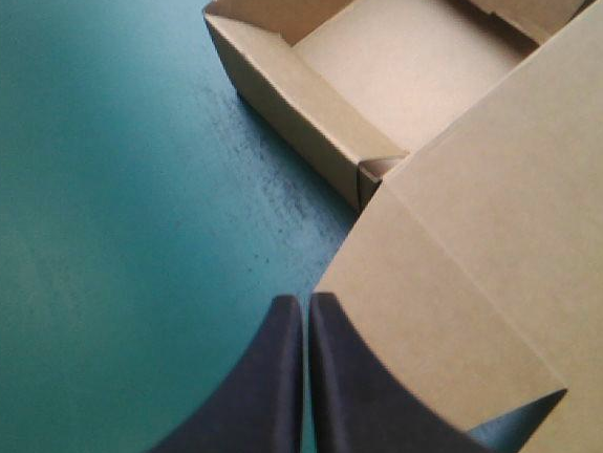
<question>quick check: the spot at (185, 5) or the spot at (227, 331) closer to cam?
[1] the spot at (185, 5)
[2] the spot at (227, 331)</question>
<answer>[2] the spot at (227, 331)</answer>
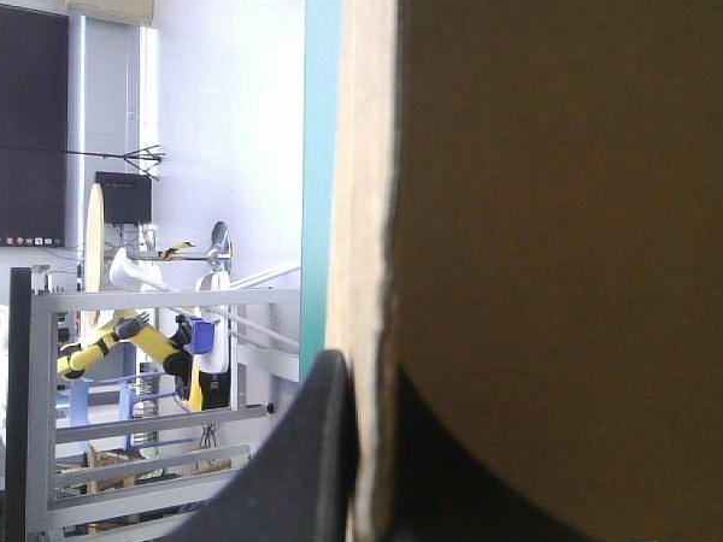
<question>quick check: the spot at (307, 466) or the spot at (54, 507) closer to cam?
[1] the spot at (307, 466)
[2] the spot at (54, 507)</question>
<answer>[1] the spot at (307, 466)</answer>
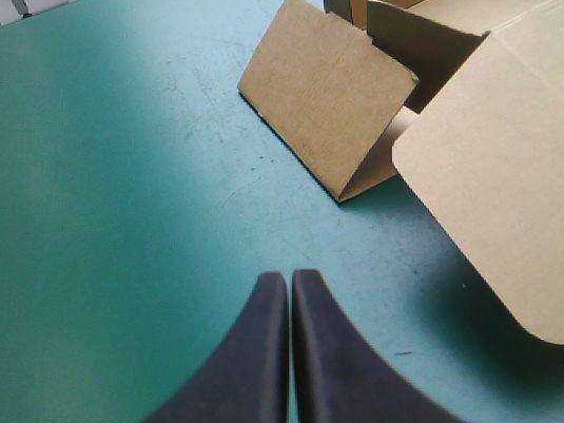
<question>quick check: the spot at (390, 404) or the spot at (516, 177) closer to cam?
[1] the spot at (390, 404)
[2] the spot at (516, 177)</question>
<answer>[1] the spot at (390, 404)</answer>
